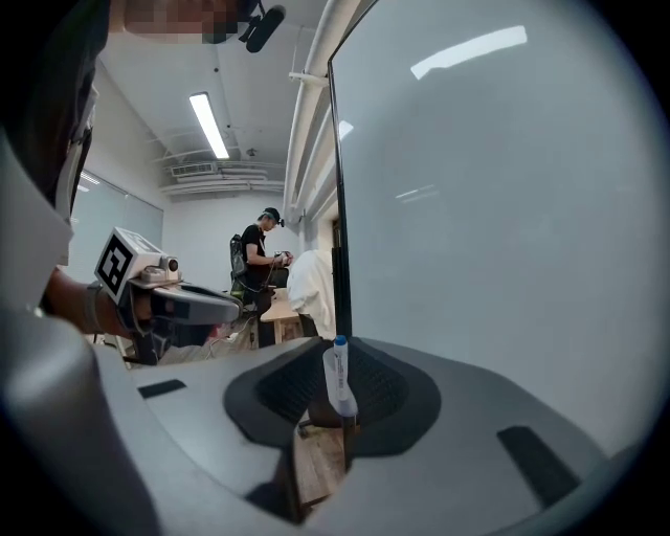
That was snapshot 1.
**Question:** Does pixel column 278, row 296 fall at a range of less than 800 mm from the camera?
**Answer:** no

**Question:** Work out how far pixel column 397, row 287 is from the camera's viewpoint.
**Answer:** about 181 mm

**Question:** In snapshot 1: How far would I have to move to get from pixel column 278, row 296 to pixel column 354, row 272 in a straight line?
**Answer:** about 1602 mm

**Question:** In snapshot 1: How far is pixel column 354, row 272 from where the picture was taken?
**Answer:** about 264 mm

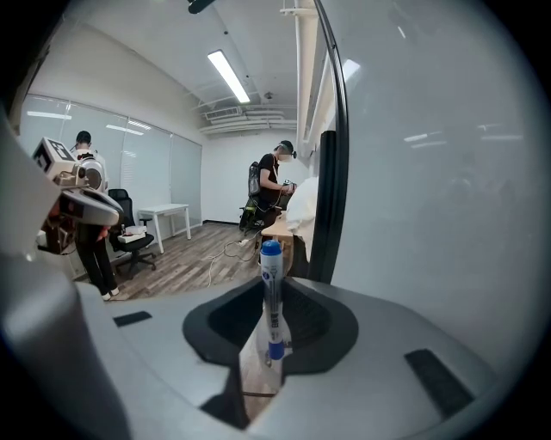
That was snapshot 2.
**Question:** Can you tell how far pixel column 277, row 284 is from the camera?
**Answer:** about 102 mm

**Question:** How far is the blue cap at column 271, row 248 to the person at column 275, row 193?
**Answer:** about 1391 mm

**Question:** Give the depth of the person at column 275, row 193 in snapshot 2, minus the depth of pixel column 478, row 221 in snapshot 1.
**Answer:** 1366 mm

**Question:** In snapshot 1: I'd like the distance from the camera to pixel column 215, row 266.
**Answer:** about 2707 mm

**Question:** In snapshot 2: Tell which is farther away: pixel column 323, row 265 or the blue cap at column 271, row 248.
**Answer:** pixel column 323, row 265

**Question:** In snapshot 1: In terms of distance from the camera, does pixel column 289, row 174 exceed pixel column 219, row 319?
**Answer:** yes

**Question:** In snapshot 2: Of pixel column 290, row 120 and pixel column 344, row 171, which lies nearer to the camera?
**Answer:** pixel column 344, row 171

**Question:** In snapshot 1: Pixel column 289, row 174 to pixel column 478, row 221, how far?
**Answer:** about 1640 mm

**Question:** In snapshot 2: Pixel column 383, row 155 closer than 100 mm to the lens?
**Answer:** yes

